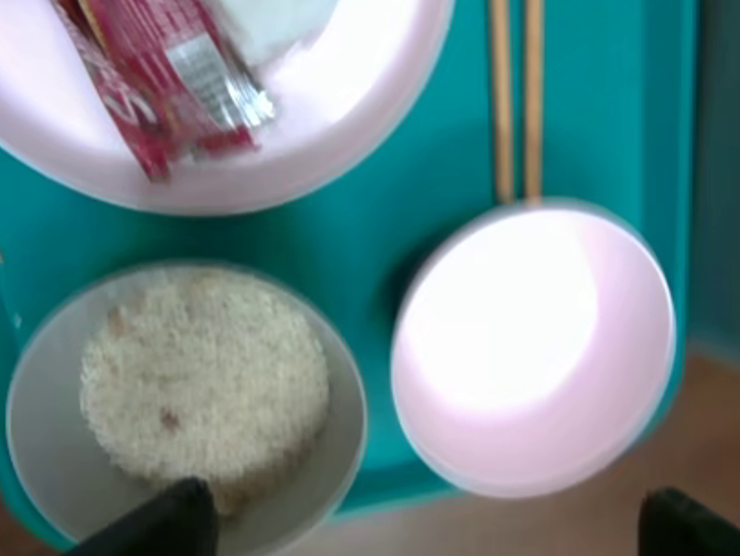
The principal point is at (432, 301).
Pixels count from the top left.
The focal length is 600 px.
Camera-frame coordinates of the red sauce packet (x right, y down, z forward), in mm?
(-86, -71, 206)

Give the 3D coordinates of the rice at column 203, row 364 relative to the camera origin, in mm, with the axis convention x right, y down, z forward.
(-91, 25, 238)

